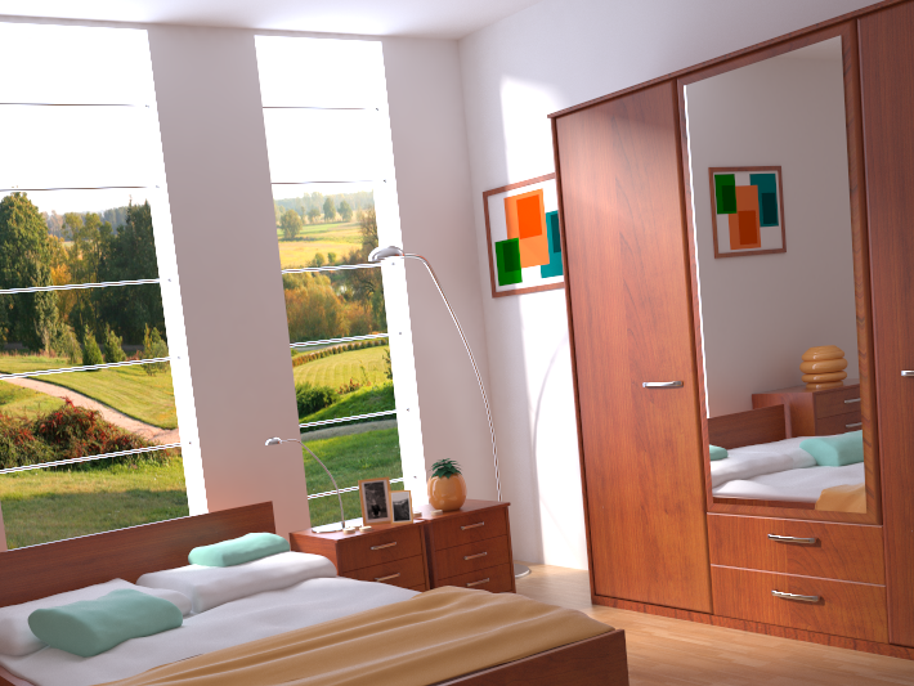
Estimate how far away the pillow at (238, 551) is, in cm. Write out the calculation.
Endpoints: (189, 563), (285, 538)
Physical size: about 39.4 cm
Size in the image = sqrt((285 - 189)^2 + (563 - 538)^2) = 99 px
Focal length: about 1140 px
Depth = focal length * physical size / size in the image = 1140 * 39.4 / 99 = 453.7 cm
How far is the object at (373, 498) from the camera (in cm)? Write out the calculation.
Endpoints: (373, 478), (373, 523)
Physical size: about 18.8 cm
Size in the image = 523 - 478 = 45 px
Depth = focal length * physical size / size in the image = 1140 * 18.8 / 45 = 476.3 cm
